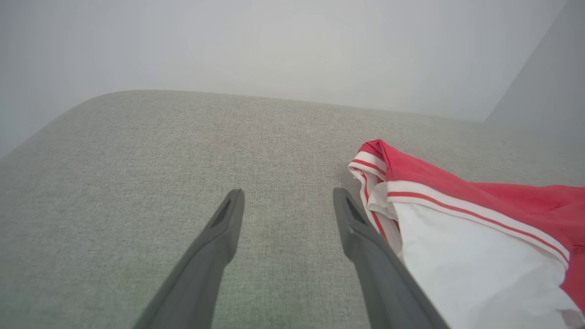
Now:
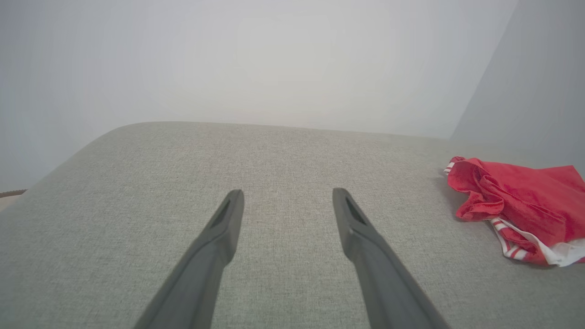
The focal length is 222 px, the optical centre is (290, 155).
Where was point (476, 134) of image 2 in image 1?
[513, 117]
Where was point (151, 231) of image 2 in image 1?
[123, 267]
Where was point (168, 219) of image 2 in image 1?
[148, 244]
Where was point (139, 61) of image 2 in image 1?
[120, 11]
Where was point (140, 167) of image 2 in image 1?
[113, 155]
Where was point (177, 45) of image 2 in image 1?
out of view
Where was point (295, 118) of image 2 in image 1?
[310, 90]
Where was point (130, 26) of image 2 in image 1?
out of view
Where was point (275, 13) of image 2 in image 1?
out of view
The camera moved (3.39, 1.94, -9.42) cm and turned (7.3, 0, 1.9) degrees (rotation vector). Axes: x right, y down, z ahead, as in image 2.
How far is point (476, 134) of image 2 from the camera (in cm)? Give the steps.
Match in image 1: (513, 117)
Lens distortion: too large to triangulate
Depth by eye ≈ 77.6 cm
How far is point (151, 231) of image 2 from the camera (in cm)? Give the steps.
Match in image 1: (123, 267)
Lens distortion: too large to triangulate
Depth by eye ≈ 23.3 cm
